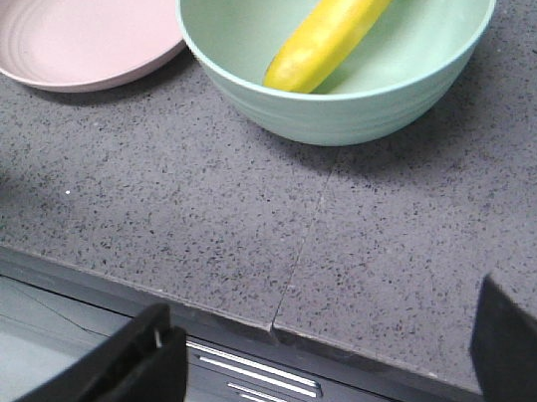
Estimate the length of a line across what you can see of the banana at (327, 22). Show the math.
Actual span ~ 4.0 cm
Opposite edges: (312, 10), (356, 45)
Span in pixels = sqrt((356 - 312)**2 + (45 - 10)**2) = 56 px
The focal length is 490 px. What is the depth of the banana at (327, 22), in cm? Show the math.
Depth = focal length * actual span / span in pixels = 490 * 4.0 / 56 = 35.0 cm
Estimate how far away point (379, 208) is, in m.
0.329
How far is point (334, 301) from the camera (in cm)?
29.8
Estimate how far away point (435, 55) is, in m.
0.357
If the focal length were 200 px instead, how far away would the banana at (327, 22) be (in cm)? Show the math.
Depth = focal length * actual span / span in pixels = 200 * 4.0 / 56 = 14.3 cm
